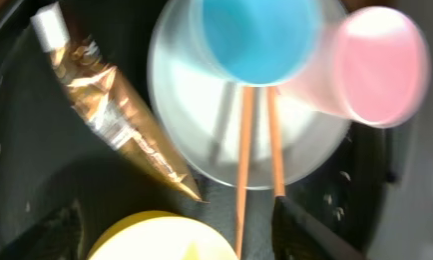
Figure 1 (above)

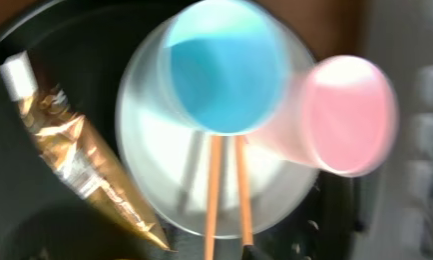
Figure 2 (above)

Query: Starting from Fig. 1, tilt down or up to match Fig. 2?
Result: up
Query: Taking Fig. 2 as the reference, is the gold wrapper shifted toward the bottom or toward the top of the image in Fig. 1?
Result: toward the top
